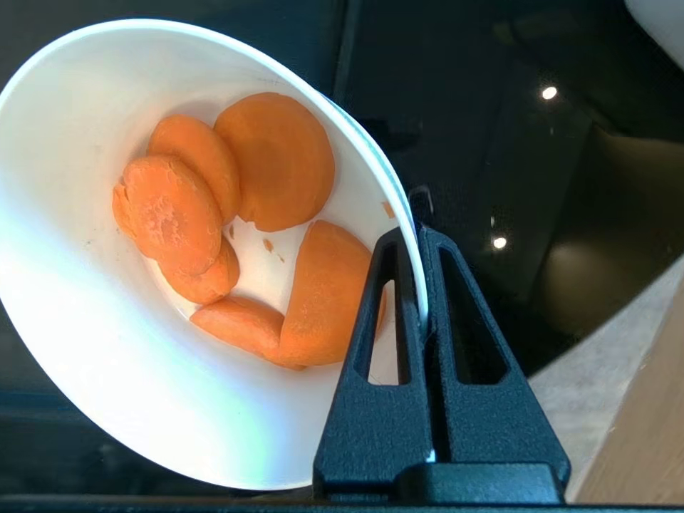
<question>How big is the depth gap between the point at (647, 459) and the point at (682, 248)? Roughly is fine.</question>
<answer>71 cm</answer>
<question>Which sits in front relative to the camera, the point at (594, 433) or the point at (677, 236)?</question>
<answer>the point at (677, 236)</answer>
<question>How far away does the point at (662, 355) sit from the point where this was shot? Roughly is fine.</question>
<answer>83 cm</answer>
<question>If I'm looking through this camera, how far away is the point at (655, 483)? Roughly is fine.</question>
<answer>99 cm</answer>
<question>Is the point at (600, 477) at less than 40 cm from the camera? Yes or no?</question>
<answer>no</answer>
